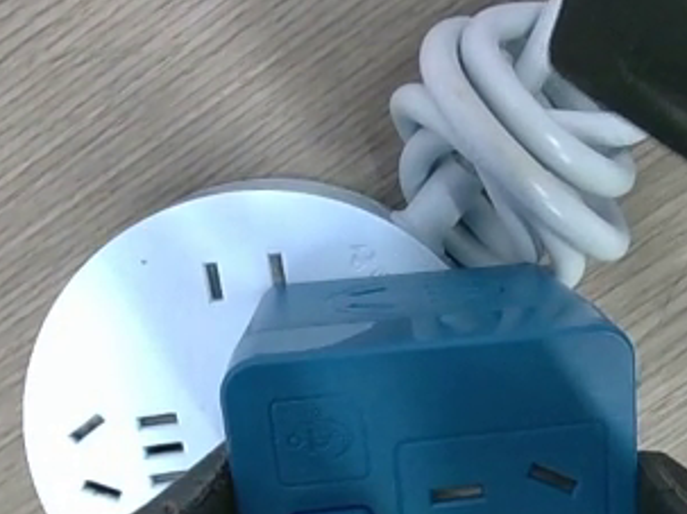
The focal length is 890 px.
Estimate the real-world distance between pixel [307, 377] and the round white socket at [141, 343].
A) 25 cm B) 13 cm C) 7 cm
C)
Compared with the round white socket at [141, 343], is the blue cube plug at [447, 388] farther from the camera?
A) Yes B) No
B)
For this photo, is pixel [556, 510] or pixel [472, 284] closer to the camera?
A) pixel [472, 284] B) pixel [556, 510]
B)
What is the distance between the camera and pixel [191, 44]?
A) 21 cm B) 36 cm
A)
